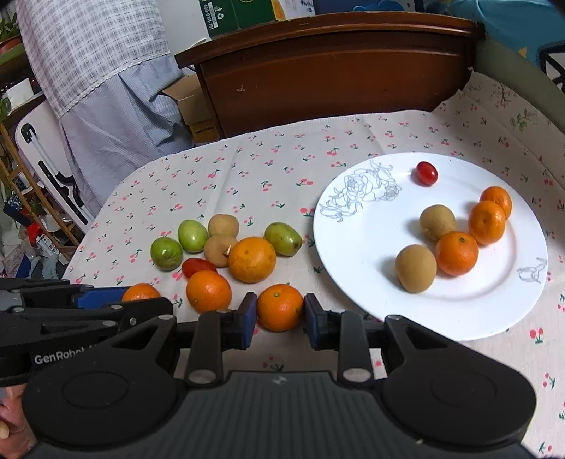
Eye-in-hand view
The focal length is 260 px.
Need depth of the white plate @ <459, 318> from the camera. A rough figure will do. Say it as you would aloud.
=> one hundred twenty-five millimetres
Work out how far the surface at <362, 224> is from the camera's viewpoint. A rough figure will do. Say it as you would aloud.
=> two hundred five millimetres
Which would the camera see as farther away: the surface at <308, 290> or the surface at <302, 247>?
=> the surface at <302, 247>
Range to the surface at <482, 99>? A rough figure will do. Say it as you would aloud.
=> two hundred thirty-eight millimetres
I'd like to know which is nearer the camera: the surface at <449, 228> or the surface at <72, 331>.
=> the surface at <72, 331>
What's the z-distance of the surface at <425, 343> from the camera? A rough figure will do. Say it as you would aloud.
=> seventy-one millimetres
